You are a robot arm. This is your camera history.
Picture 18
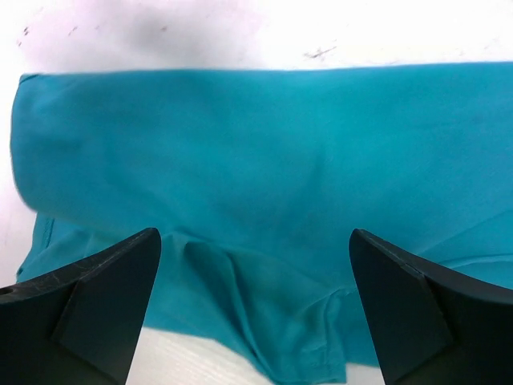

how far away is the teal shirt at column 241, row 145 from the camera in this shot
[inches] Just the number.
7.6
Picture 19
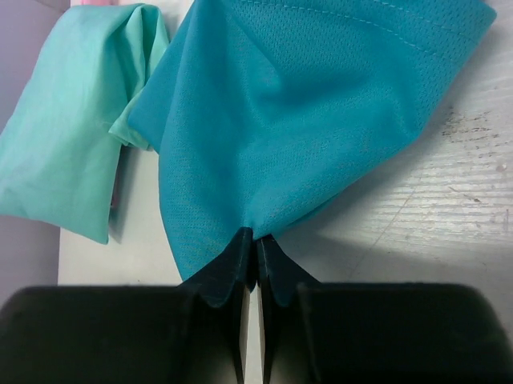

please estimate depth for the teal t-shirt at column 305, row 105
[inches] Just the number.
6.0
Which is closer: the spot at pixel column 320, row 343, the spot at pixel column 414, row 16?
spot at pixel column 320, row 343
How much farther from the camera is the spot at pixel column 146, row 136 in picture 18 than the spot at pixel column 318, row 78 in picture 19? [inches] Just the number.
2.3
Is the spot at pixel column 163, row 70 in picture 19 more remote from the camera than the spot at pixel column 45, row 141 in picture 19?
No
